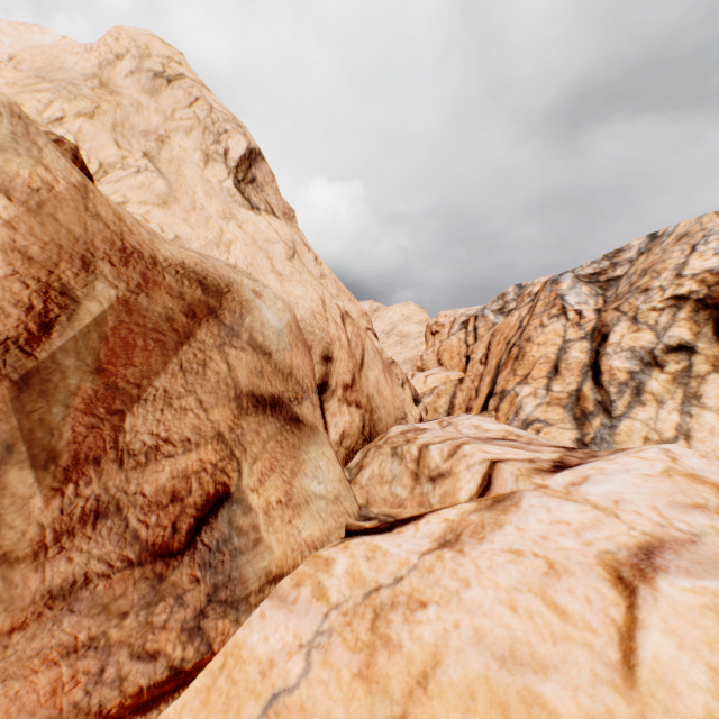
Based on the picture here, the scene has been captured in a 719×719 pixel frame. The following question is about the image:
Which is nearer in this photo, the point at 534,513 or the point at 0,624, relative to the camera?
the point at 0,624

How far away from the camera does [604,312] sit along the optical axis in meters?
15.1

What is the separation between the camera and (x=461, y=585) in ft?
11.8

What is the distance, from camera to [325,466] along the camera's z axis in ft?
21.8

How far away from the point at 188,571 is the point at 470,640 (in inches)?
115

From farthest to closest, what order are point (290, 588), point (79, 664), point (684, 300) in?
1. point (684, 300)
2. point (290, 588)
3. point (79, 664)

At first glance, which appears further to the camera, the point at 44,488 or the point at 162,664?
the point at 162,664

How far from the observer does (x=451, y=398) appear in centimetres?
2681

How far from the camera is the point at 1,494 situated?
285 centimetres

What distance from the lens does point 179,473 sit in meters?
4.18

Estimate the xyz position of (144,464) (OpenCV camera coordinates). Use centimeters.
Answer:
(-232, 113, 388)

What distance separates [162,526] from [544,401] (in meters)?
15.4

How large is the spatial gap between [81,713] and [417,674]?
3058mm

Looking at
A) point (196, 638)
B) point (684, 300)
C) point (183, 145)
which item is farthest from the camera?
point (684, 300)

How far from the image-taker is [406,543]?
4.68m

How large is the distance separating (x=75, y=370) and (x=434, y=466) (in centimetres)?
529

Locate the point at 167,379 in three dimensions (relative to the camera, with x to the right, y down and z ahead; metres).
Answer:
(-2.54, 0.26, 4.76)

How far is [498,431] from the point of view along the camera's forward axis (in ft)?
28.8

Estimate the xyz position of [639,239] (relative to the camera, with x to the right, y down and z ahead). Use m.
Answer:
(14.89, -6.35, 19.09)

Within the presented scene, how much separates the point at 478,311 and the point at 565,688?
115ft

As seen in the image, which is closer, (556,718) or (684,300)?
(556,718)

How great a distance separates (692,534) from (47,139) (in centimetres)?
786

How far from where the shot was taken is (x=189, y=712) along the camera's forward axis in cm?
361
